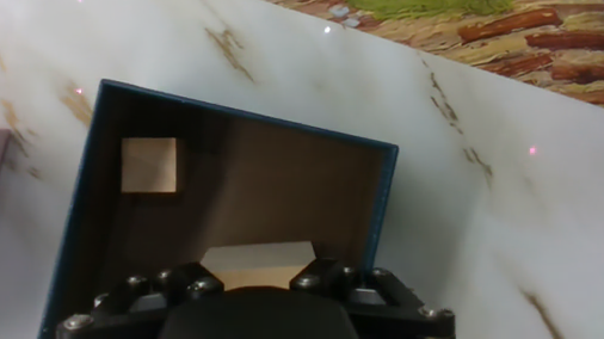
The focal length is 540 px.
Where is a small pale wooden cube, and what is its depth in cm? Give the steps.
Pixel: (149, 153)
Endpoints: (122, 165), (179, 165)
Size in pixels = 179 - 122 = 57 px
Actual size ≈ 3.2 cm
Depth = focal length × actual size / size in pixels = 540 × 3.2 / 57 = 30.3 cm
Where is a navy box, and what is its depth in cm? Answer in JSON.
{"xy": [288, 179], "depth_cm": 32.2}
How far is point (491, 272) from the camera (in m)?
0.318
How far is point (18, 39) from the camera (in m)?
0.334
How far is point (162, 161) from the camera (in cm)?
29.5
